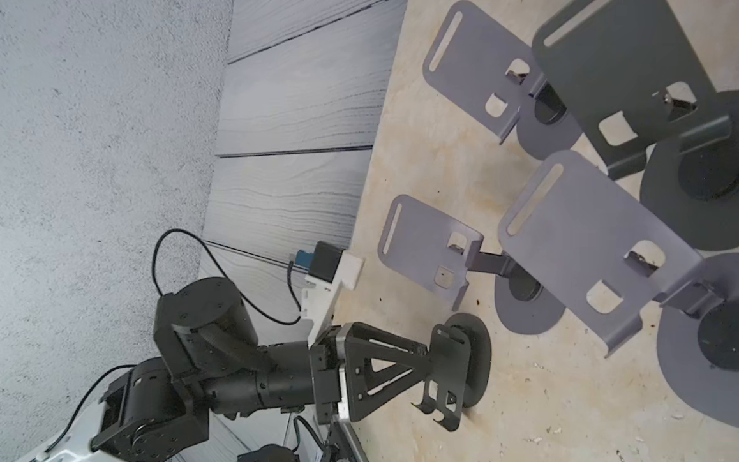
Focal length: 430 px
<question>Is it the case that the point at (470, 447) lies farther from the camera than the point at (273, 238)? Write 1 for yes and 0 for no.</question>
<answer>0</answer>
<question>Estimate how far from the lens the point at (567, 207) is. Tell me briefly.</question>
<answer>7.9 in.</answer>
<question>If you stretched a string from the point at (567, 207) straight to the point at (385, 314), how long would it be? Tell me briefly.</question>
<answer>Close to 15.1 in.</answer>
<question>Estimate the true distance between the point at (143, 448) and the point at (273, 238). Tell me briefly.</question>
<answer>The distance is about 15.9 in.</answer>
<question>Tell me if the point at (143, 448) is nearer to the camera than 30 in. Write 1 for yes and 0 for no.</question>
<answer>1</answer>
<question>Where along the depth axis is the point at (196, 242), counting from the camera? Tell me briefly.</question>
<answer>It's roughly 27.4 in from the lens.</answer>
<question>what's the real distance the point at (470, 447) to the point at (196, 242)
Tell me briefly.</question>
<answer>I'd say 20.1 in.</answer>
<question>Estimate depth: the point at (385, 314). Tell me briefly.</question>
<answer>Roughly 22.0 in from the viewpoint.</answer>
